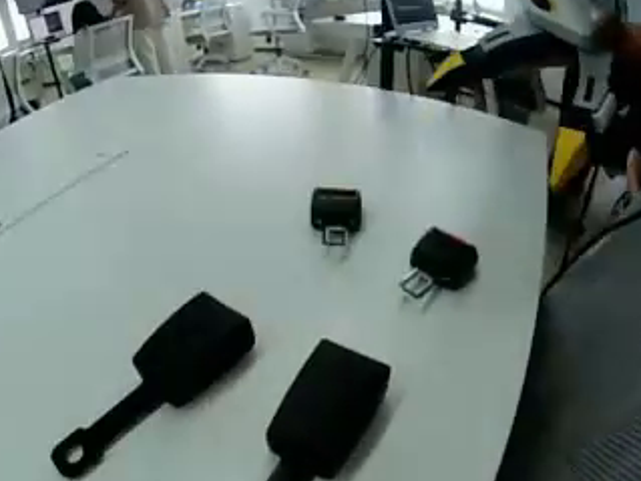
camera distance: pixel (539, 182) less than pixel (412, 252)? no
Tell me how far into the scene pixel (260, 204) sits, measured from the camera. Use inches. 17.2 inches
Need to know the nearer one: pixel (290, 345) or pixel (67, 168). pixel (290, 345)
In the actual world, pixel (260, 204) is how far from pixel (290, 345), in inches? 7.5 inches
